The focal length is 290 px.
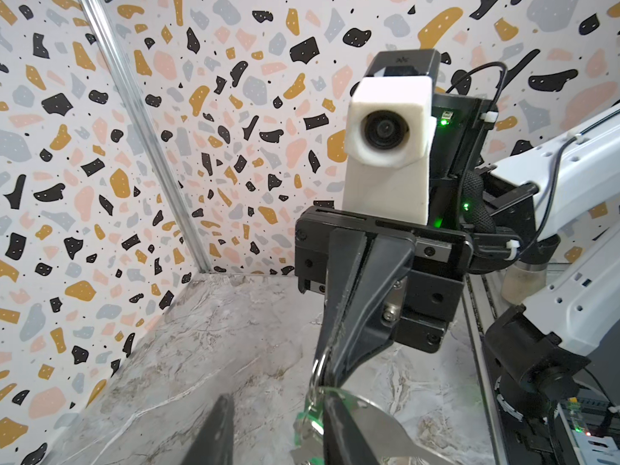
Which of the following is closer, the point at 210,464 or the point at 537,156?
the point at 210,464

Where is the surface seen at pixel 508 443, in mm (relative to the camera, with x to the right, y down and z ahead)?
(261, 264, 402)

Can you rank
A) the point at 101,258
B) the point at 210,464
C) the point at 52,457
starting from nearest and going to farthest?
the point at 210,464 < the point at 52,457 < the point at 101,258

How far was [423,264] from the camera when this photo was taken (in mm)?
179

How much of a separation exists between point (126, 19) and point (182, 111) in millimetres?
204

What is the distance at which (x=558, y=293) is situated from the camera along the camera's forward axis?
36.7cm

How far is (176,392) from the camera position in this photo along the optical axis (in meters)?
0.531

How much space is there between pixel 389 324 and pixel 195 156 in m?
0.722

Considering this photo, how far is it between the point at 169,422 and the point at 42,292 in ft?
1.121

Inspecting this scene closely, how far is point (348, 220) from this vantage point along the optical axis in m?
0.182

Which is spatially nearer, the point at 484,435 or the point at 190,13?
the point at 484,435

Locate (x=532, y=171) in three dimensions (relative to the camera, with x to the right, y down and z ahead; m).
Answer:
(0.188, -0.047, 0.273)

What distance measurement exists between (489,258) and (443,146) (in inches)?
3.76

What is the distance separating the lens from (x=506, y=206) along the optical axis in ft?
0.822

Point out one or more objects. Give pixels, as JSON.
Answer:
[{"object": "stiff green tag", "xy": [305, 424]}]

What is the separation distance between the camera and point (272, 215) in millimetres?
781

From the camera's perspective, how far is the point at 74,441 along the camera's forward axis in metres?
0.472

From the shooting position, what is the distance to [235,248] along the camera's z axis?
34.21 inches
